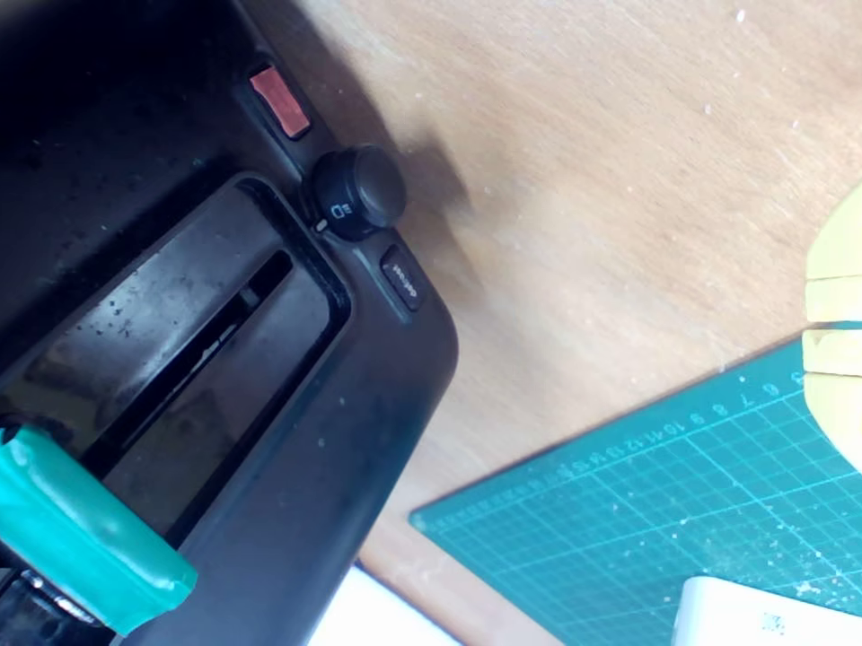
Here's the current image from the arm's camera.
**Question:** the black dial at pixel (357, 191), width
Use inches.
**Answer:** 1.5 in

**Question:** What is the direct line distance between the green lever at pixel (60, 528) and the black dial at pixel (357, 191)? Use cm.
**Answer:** About 15.5 cm, straight-line.

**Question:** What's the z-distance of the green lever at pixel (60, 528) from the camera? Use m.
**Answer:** The green lever at pixel (60, 528) sits about 0.158 m away.

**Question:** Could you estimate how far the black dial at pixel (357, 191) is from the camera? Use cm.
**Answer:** It's 25.8 cm away.

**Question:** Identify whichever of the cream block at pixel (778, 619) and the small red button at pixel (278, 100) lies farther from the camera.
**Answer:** It's the cream block.

